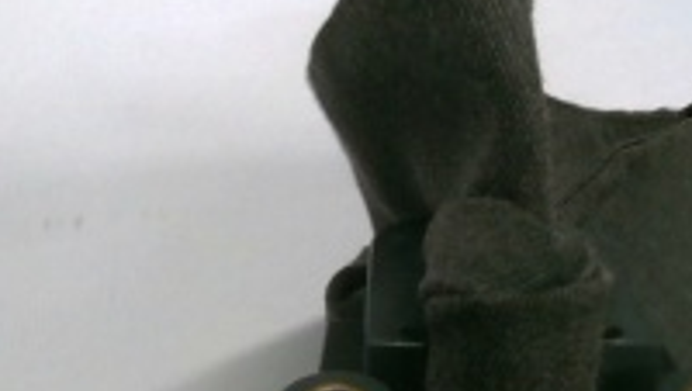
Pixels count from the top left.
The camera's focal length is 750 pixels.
What depth does the camera see the cloth seen at x=503, y=344 at in millimeters? Roughly is fine.

Its depth is about 71mm.

In terms of distance from the camera, does pixel x=285, y=195 exceed pixel x=524, y=285?

Yes.

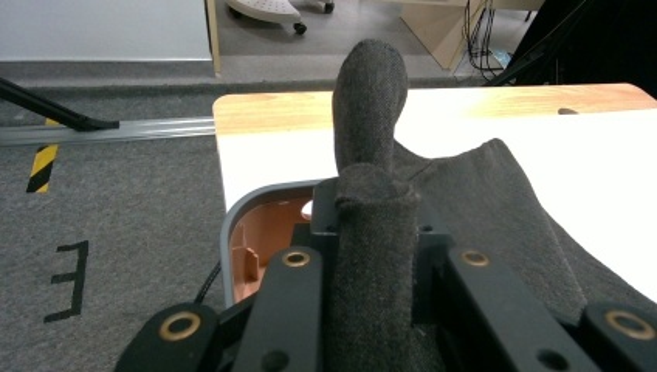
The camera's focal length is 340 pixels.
What depth does the camera see the cloth seen at x=375, y=256 at in millimeters? Roughly is fine.

Its depth is about 73mm.

In terms of distance from the camera, does pixel x=504, y=99 exceed the aluminium rail seen at x=116, y=130?

No.

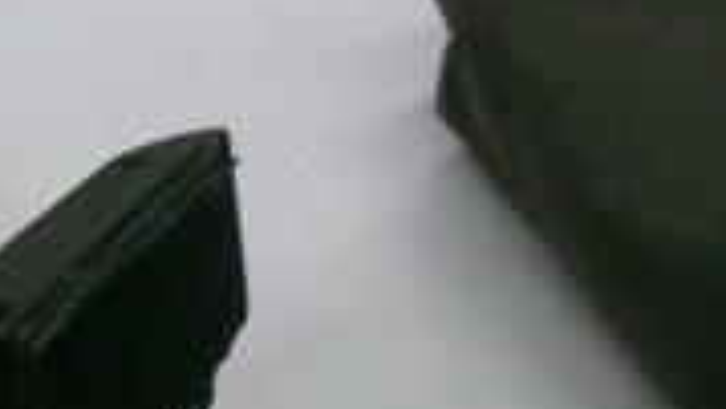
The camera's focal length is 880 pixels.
What depth does the camera see pixel x=582, y=265 at in millimeters? Roughly is fine.

Its depth is about 195mm.

In terms of distance from the camera, does pixel x=330, y=398 exceed pixel x=30, y=107?

No.

